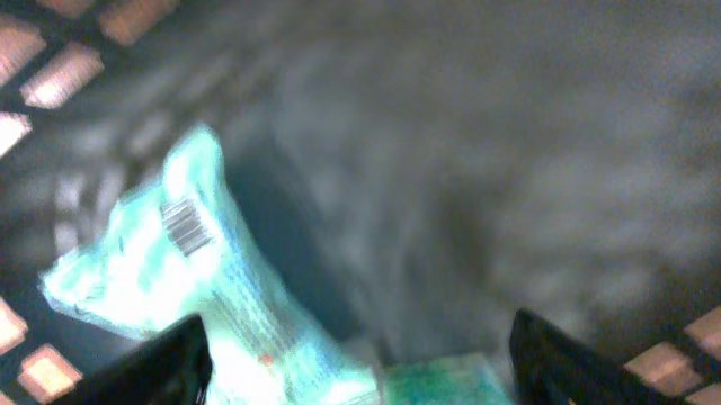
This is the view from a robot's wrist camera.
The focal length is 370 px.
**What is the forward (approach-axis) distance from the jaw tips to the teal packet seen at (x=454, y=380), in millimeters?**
49

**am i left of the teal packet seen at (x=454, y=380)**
Yes.

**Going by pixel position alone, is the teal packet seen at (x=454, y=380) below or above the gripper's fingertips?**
Below.

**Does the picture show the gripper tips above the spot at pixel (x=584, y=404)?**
Yes.

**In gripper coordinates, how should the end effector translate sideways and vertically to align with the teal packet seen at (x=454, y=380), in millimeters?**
right: 45 and down: 81

